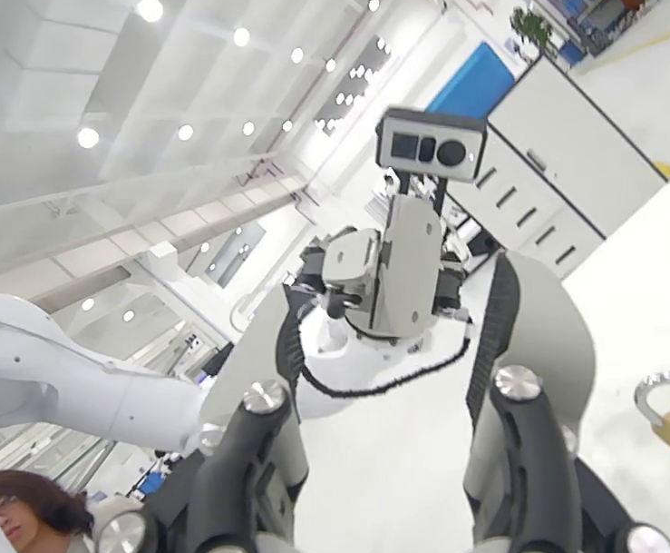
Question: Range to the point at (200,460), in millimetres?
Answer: 94 millimetres.

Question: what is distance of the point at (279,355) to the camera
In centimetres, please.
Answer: 11.9 centimetres.

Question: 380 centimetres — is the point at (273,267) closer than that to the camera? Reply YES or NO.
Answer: NO.

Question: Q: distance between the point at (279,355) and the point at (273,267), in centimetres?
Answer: 712.9 centimetres.

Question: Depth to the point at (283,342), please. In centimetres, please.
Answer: 12.4 centimetres.

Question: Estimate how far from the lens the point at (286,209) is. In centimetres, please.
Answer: 723.5 centimetres.

